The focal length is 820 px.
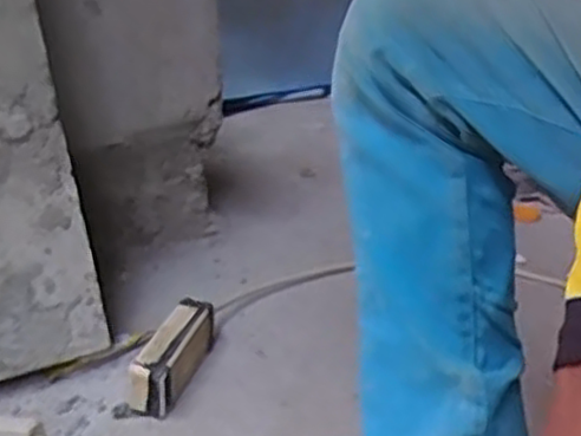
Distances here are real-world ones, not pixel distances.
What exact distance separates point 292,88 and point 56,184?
113.4 centimetres

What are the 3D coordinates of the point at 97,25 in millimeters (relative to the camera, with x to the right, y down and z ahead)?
(-254, -253, 1056)

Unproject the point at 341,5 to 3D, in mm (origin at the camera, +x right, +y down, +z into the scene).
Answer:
(134, -556, 2135)

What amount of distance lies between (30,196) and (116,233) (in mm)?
292

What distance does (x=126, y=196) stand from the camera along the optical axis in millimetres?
1163

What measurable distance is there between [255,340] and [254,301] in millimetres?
90

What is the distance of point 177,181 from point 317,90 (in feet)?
2.772

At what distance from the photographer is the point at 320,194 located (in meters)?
1.434

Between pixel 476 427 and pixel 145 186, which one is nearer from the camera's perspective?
pixel 476 427

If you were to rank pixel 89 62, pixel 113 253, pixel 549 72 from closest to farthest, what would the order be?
pixel 549 72, pixel 89 62, pixel 113 253

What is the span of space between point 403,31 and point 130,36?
664mm

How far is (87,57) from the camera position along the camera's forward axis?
3.444 feet

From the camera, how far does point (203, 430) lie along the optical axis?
0.831 metres

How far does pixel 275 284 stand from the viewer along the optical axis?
1.110 meters

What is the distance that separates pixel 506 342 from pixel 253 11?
1.490 metres

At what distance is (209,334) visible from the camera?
3.097ft

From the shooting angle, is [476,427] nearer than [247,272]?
Yes

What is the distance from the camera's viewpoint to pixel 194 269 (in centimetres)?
115.5

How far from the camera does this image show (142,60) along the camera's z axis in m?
1.124

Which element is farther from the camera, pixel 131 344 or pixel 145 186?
pixel 145 186

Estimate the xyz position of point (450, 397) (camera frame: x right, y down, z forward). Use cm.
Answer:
(9.9, 11.2, 53.0)

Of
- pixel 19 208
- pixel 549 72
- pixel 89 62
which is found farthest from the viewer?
pixel 89 62

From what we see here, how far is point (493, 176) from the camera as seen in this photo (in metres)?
0.538
